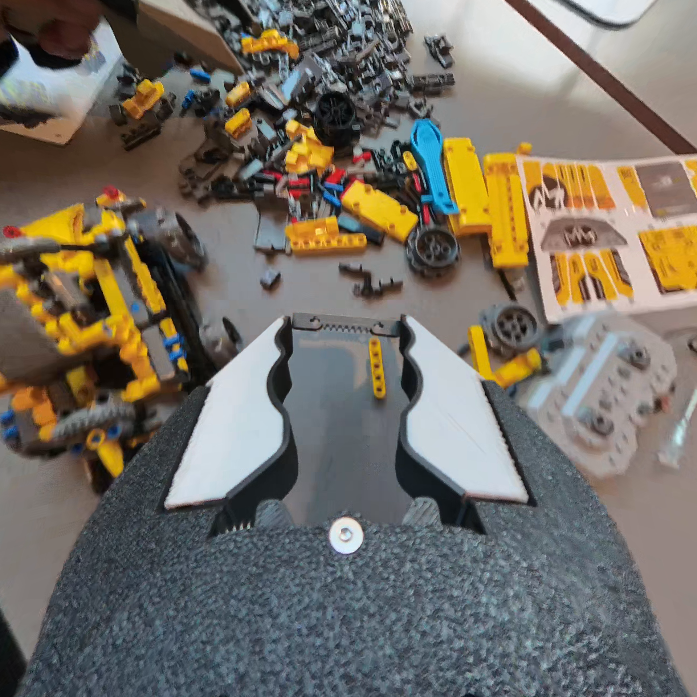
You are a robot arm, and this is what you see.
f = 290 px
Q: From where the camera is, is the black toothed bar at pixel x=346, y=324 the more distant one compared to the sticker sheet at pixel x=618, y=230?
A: no
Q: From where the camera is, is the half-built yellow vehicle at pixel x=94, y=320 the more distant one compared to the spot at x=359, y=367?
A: no
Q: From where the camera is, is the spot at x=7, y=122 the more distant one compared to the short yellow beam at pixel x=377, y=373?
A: yes
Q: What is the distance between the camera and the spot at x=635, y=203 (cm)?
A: It's 23.7 cm away.
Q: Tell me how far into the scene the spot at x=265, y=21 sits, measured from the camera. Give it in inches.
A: It's roughly 10.0 in from the lens.
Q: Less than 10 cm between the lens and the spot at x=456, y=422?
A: yes
